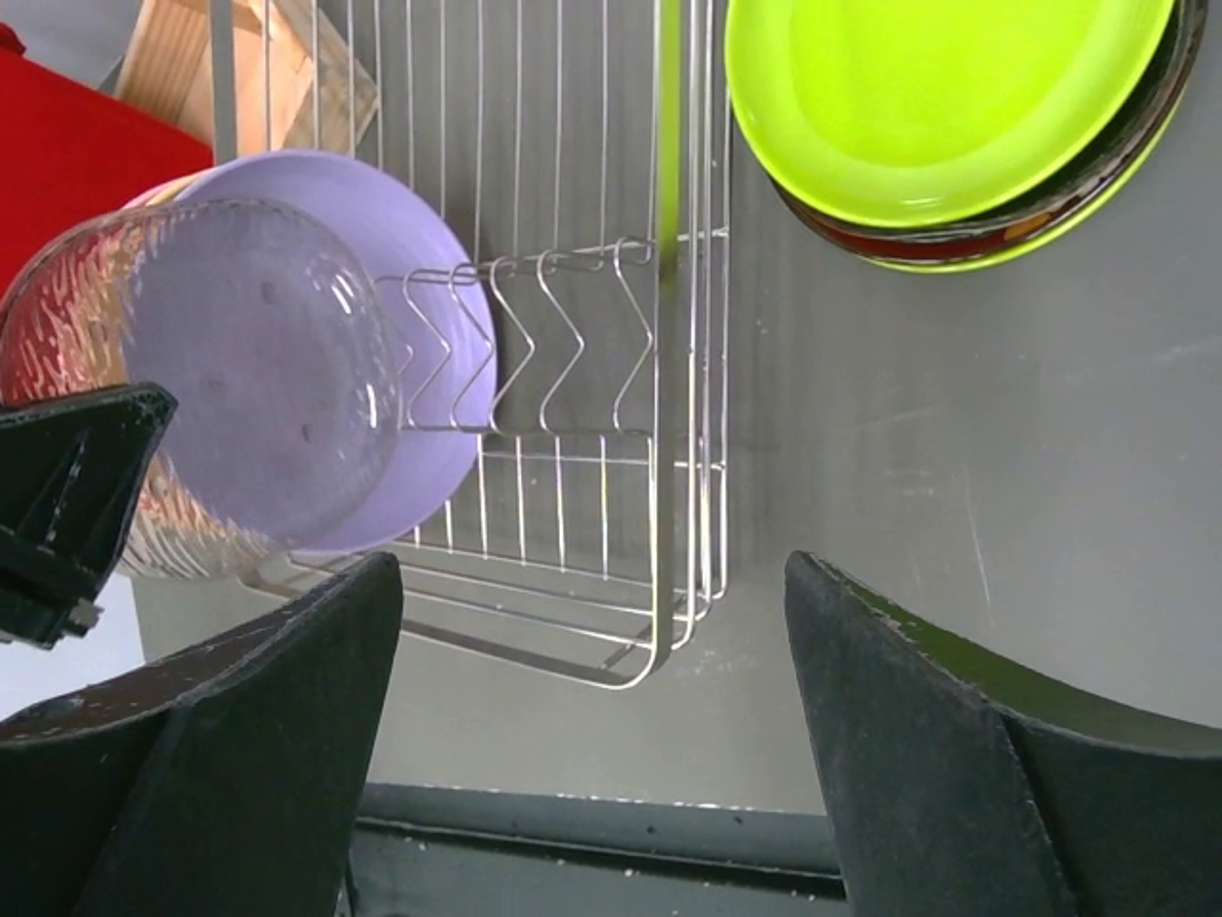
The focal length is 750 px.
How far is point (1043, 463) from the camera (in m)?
0.298
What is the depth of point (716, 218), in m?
0.373
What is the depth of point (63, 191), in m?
0.506
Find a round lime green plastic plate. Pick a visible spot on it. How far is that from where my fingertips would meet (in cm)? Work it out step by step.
Where the fingertips would meet: at (592, 566), depth: about 14.9 cm
Round lime green plastic plate: at (898, 113), depth: about 28.2 cm
Ahead = object depth - fingertip depth = 28.2 - 14.9 = 13.3 cm
Right of the fingertips: about 11.3 cm
Down from the fingertips: about -15.4 cm
Distance = sqrt(ahead^2 + right^2 + down^2) = sqrt(13.3^2 + 11.3^2 + (-15.4)^2) = 23.3 cm
